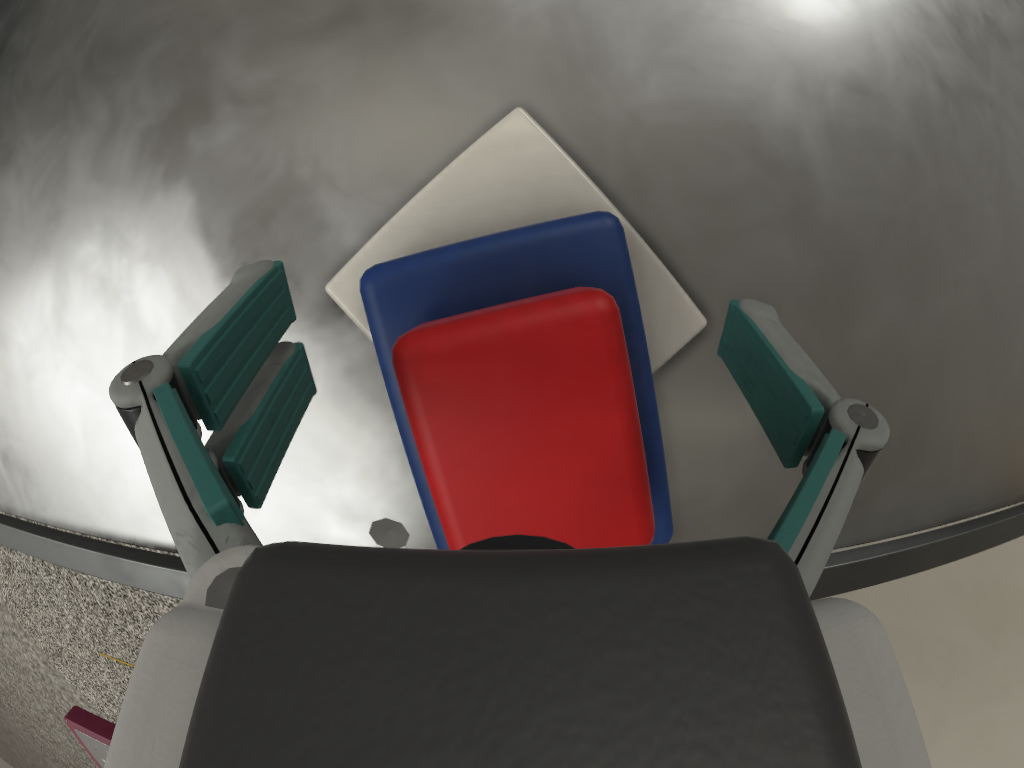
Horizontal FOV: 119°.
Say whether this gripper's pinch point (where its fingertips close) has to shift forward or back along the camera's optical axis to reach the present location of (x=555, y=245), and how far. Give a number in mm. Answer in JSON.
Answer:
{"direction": "forward", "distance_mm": 33}

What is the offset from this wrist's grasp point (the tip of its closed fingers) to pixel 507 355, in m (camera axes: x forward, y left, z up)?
(0.006, 0.001, -0.008)

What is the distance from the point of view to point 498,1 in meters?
0.18

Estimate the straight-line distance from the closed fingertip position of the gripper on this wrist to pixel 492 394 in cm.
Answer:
2.2

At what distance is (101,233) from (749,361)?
1.052ft

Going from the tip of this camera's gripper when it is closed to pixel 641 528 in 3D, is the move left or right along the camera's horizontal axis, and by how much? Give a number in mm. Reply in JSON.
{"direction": "right", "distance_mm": 42}

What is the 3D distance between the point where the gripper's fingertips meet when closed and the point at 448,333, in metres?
0.02

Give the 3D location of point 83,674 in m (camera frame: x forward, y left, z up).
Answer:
(1.410, 2.037, -1.381)

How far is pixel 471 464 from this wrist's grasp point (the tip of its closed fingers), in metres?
0.04

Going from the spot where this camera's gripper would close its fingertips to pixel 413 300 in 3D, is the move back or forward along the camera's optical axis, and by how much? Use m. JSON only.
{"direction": "forward", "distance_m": 0.037}

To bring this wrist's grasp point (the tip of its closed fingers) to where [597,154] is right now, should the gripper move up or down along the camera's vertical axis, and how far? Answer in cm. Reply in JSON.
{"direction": "up", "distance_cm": 8.6}

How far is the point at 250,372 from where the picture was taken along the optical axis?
0.10 m

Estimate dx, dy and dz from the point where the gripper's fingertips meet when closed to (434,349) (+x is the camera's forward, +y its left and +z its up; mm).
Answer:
(6, 22, -6)

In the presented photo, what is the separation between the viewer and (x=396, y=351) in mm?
140

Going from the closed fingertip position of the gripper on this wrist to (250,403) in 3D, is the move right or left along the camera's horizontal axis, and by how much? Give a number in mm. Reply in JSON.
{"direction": "left", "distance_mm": 65}

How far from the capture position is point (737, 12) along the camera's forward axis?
182mm

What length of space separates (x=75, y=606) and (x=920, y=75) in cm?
256.7

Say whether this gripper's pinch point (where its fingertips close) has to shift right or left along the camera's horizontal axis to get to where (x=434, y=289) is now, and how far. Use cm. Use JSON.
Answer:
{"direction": "left", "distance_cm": 2.7}

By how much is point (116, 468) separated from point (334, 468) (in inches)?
6.29

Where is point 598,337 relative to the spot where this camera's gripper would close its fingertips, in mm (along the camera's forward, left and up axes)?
(5, -24, -3)
